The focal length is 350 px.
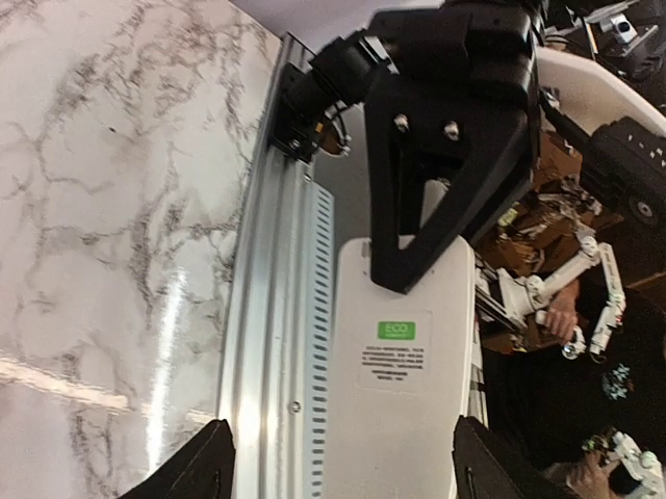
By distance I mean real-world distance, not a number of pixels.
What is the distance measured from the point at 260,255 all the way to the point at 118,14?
0.33m

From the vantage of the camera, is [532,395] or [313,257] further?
[532,395]

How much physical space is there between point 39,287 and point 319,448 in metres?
0.28

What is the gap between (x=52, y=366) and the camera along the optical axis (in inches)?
6.52

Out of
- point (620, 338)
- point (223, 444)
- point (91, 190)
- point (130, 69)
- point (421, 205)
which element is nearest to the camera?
point (223, 444)

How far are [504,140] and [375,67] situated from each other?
1.118 ft

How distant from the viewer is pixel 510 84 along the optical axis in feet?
0.32

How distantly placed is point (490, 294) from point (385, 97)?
2.927 feet

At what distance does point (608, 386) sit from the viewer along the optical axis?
66.6cm

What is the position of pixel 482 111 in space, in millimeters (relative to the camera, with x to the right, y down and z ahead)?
(49, -50, 107)

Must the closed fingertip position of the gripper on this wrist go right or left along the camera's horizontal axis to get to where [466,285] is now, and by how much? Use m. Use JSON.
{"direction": "right", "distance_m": 0.044}

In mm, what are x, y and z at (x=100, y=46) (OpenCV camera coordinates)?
(-244, -215, 256)

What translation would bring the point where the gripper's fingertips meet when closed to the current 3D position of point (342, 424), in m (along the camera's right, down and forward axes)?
(0.000, 0.011, 0.031)

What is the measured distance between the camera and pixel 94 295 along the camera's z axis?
0.20 meters

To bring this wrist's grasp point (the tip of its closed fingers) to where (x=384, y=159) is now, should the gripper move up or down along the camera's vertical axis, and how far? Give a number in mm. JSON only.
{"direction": "up", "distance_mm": 90}

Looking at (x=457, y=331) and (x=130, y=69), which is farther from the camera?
(x=130, y=69)

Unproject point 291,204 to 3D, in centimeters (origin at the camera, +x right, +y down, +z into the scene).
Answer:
(-5.5, -6.1, 40.0)

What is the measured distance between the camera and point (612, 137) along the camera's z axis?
8.9 cm

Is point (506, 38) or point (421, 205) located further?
point (421, 205)

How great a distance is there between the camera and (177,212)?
0.926 feet

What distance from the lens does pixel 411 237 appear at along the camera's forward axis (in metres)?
0.13

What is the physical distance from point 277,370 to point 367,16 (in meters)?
0.60

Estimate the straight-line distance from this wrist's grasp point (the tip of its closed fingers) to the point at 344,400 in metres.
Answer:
0.03

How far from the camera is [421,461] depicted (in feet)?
0.36

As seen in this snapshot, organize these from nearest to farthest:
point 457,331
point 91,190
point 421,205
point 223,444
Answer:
point 223,444
point 457,331
point 421,205
point 91,190

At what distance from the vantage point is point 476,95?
0.11m

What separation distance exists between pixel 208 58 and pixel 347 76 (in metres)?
0.18
